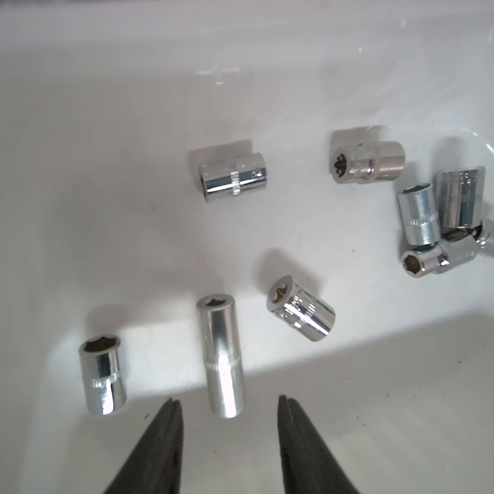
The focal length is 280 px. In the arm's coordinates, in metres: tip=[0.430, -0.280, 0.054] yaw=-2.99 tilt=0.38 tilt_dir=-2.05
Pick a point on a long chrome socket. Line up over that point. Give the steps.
Long chrome socket: pixel (216, 306)
Spot straight below the gripper: (219, 373)
Offset right in the picture ~ -0.001 m
Offset up in the picture ~ 0.028 m
Picture right, in the arm's axes = (cos(yaw), sin(yaw)) = (cos(-2.99), sin(-2.99)) = (-0.989, -0.151)
Picture up, in the arm's axes = (-sin(yaw), cos(yaw)) = (0.151, -0.989)
Move = offset right * picture right + offset up * picture up = -0.001 * (-0.989, -0.151) + 0.028 * (0.151, -0.989) = (0.005, -0.028) m
Goal = tip + move = (0.430, -0.280) + (0.005, -0.028) = (0.435, -0.308) m
Length of the move = sqrt(0.005**2 + (-0.028)**2) = 0.028 m
Lined up to begin with (within 0.02 m)? 0.028 >= 0.02, so no
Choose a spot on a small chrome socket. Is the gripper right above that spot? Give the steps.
Small chrome socket: pixel (229, 177)
Spot straight below the gripper: (219, 373)
Offset right in the picture ~ 0.004 m
Offset up in the picture ~ 0.075 m
Picture right, in the arm's axes = (cos(yaw), sin(yaw)) = (cos(-2.99), sin(-2.99)) = (-0.989, -0.151)
Picture up, in the arm's axes = (-sin(yaw), cos(yaw)) = (0.151, -0.989)
Move = offset right * picture right + offset up * picture up = 0.004 * (-0.989, -0.151) + 0.075 * (0.151, -0.989) = (0.007, -0.075) m
Goal = tip + move = (0.430, -0.280) + (0.007, -0.075) = (0.437, -0.355) m
Length of the move = sqrt(0.007**2 + (-0.075)**2) = 0.075 m
Lined up (within 0.02 m)? 0.075 >= 0.02, so no
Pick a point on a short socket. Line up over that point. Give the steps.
Short socket: pixel (292, 302)
Spot straight below the gripper: (219, 373)
Offset right in the picture ~ 0.030 m
Offset up in the picture ~ 0.029 m
Picture right, in the arm's axes = (cos(yaw), sin(yaw)) = (cos(-2.99), sin(-2.99)) = (-0.989, -0.151)
Picture up, in the arm's axes = (-sin(yaw), cos(yaw)) = (0.151, -0.989)
Move = offset right * picture right + offset up * picture up = 0.030 * (-0.989, -0.151) + 0.029 * (0.151, -0.989) = (-0.025, -0.033) m
Goal = tip + move = (0.430, -0.280) + (-0.025, -0.033) = (0.405, -0.313) m
Length of the move = sqrt((-0.025)**2 + (-0.033)**2) = 0.041 m
Lined up to begin with (within 0.02 m)? 0.041 >= 0.02, so no
